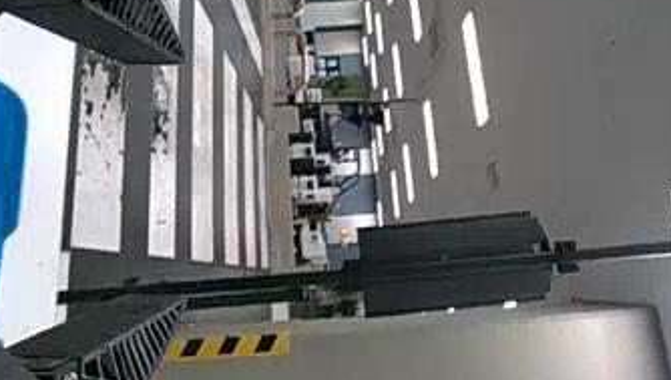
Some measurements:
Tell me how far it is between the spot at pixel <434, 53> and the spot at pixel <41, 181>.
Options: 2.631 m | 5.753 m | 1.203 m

5.753 m

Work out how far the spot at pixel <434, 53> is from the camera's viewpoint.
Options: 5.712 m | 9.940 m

5.712 m

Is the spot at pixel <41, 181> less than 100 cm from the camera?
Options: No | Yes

Yes

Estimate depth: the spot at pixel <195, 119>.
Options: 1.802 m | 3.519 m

3.519 m

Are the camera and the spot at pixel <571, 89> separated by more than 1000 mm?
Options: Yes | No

Yes

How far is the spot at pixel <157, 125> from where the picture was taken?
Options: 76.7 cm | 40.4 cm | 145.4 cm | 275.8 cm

275.8 cm

